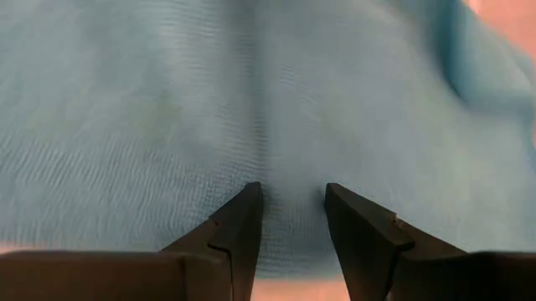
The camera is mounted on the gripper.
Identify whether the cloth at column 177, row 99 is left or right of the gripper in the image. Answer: left
